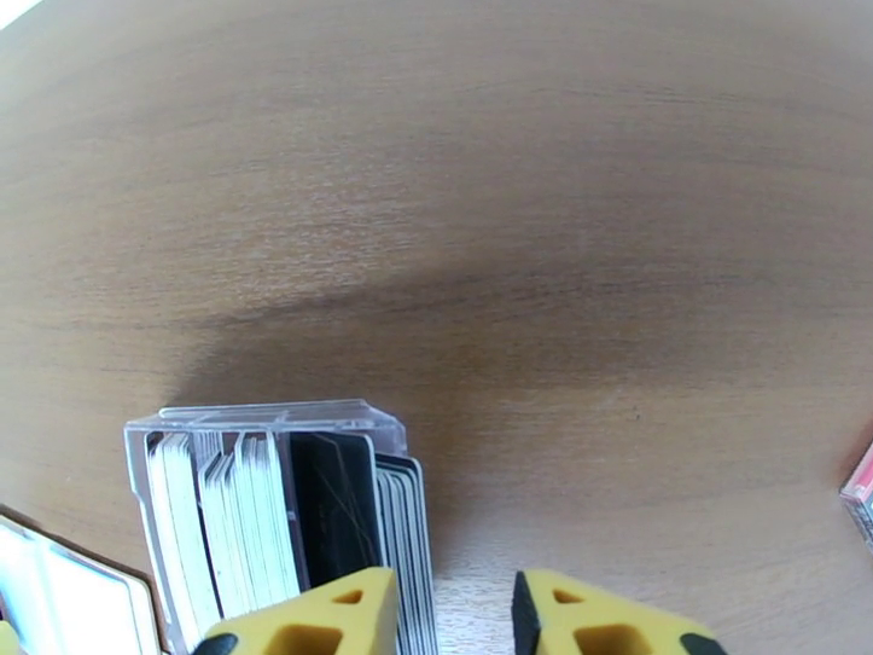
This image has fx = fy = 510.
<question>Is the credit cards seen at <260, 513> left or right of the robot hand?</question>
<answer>left</answer>
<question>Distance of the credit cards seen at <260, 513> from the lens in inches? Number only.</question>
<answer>4.5</answer>
